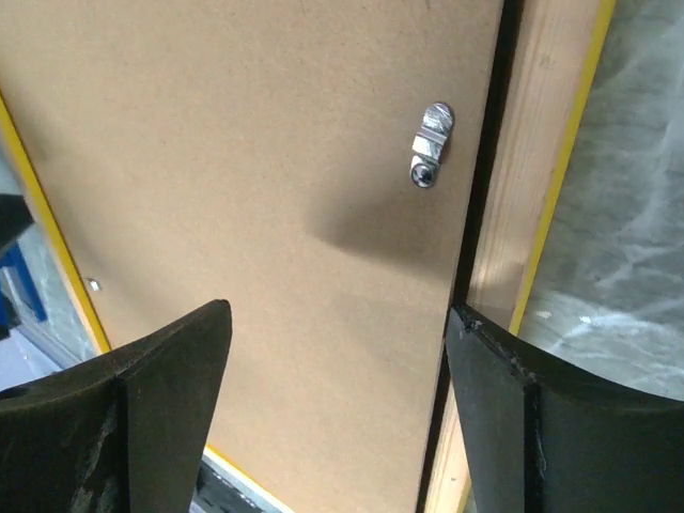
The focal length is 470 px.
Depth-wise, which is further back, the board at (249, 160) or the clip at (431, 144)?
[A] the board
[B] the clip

A

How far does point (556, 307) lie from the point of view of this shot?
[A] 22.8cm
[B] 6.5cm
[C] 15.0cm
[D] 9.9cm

C

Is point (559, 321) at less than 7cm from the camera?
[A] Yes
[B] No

B

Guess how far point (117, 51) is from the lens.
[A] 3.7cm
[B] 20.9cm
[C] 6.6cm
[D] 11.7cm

B

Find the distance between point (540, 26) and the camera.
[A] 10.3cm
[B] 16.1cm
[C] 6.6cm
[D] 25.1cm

A

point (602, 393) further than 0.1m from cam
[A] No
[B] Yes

A

